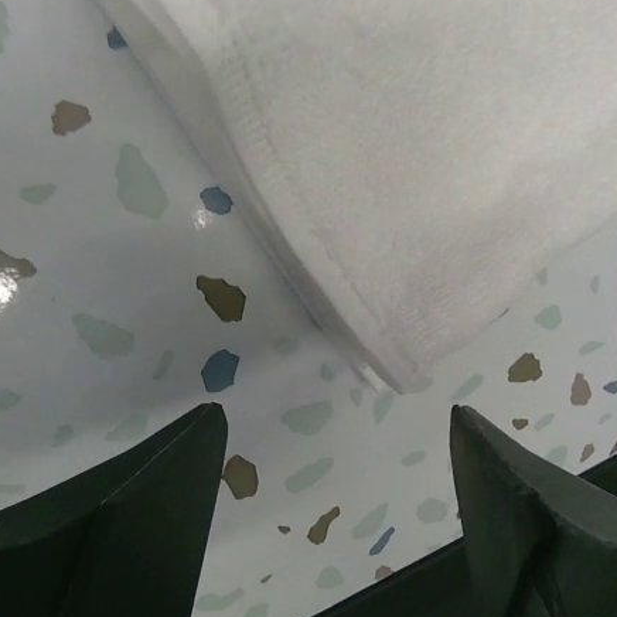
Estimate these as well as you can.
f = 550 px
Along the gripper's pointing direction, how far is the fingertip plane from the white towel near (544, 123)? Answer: 8.6 cm.
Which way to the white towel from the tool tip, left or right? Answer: Right.
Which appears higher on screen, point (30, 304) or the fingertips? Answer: Point (30, 304).
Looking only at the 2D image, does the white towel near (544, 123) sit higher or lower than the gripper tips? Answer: Higher.
